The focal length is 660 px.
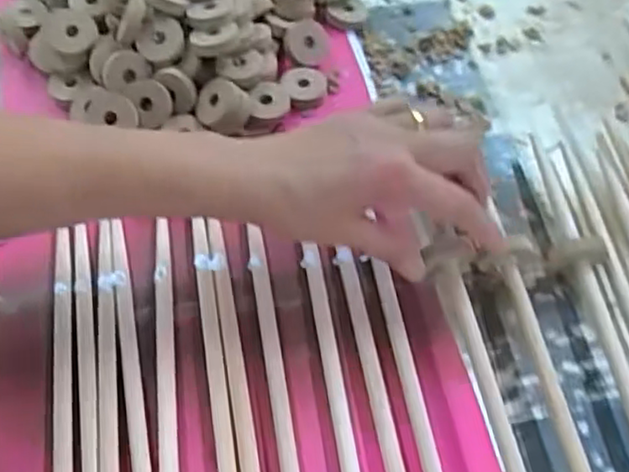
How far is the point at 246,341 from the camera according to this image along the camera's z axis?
416mm

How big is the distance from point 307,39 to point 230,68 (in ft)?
0.257

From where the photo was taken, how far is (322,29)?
521 mm

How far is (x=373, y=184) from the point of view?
1.199 ft

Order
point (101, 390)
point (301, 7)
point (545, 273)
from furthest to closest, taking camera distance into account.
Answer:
point (301, 7) > point (545, 273) > point (101, 390)

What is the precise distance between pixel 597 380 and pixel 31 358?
347mm

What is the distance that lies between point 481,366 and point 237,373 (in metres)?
0.148

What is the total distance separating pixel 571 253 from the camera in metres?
0.431

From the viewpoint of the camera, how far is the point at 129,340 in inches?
15.98

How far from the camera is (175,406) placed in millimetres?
396

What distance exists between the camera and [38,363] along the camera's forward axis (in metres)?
0.399

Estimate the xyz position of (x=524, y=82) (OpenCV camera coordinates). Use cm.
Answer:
(16.4, -12.0, 53.1)

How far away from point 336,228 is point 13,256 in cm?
21.7

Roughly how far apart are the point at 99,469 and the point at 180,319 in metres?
0.098

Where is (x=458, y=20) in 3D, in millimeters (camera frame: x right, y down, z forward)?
(118, -179, 557)

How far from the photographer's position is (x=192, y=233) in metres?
0.422

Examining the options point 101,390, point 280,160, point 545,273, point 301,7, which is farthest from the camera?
point 301,7

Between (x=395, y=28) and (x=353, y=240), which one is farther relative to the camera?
(x=395, y=28)

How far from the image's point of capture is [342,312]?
0.425m

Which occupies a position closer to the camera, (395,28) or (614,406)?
(614,406)

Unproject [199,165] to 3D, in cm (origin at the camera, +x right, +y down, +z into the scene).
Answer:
(-6.0, -3.7, 34.3)

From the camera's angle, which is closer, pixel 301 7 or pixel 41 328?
pixel 41 328

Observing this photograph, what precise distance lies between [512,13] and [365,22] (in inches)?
4.92
